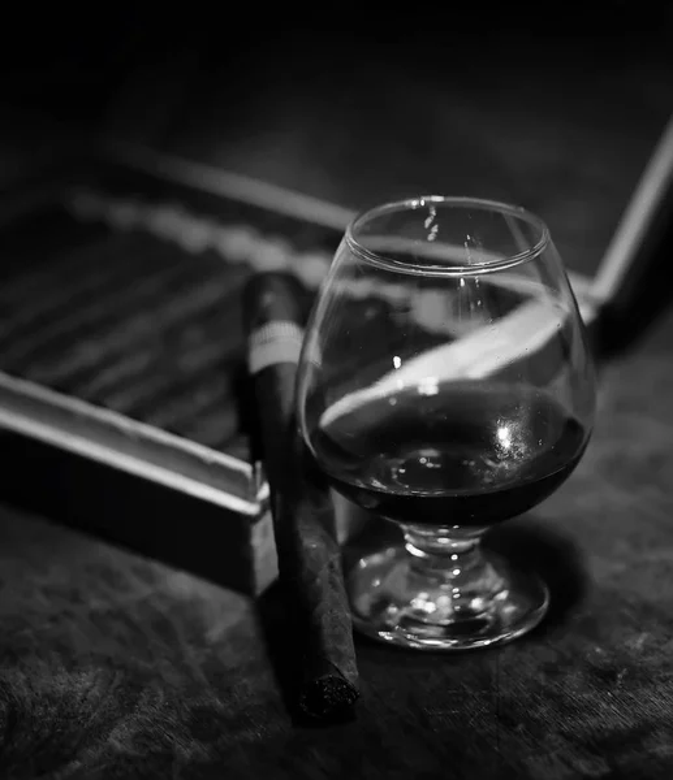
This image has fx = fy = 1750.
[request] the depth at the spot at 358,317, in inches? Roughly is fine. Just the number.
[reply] 20
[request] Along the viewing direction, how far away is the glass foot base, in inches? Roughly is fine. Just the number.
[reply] 20
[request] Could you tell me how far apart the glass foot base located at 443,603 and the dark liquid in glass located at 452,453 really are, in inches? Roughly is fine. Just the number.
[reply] 2
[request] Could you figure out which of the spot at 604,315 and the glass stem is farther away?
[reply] spot at 604,315
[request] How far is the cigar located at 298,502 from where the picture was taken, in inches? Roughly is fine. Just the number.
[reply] 20
